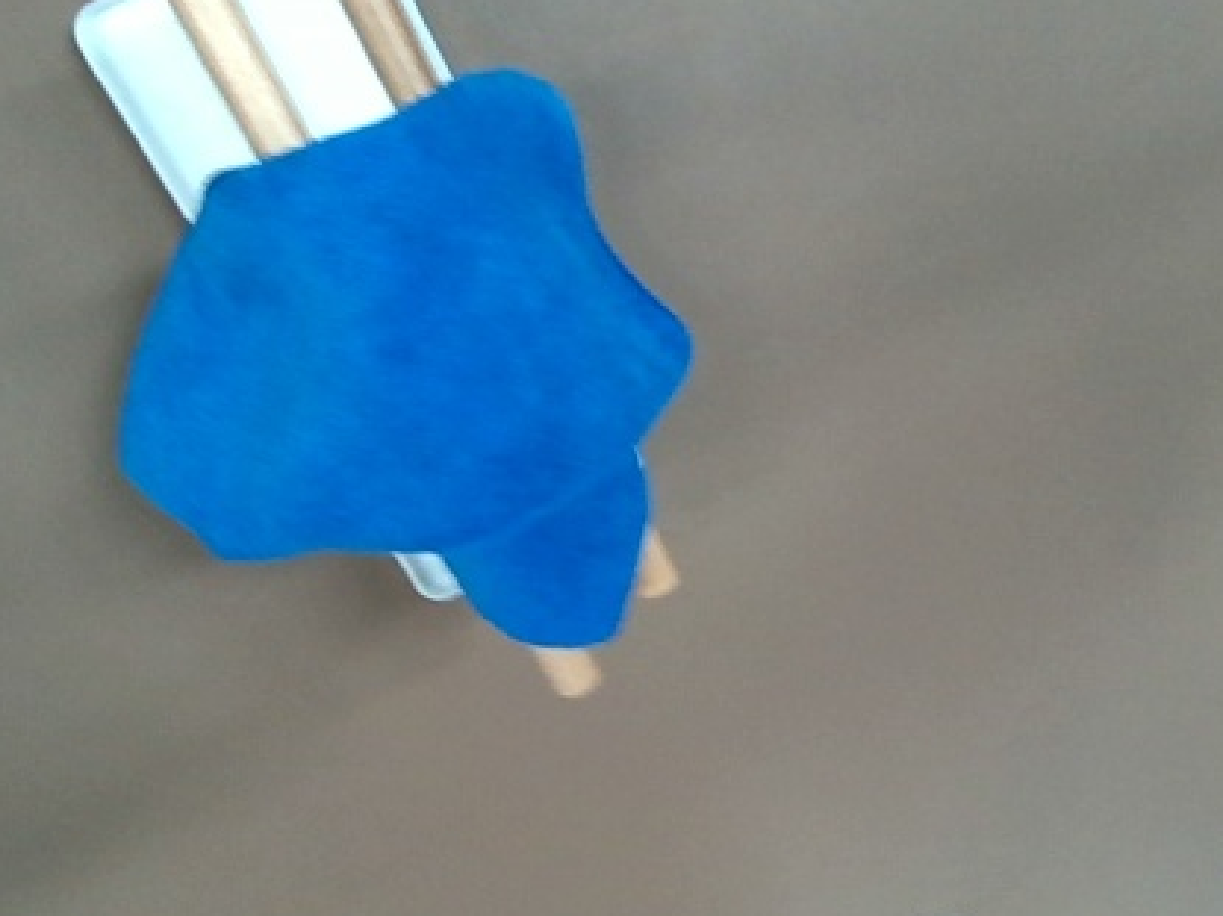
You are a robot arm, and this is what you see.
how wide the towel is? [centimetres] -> 15.6
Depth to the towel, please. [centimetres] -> 29.7
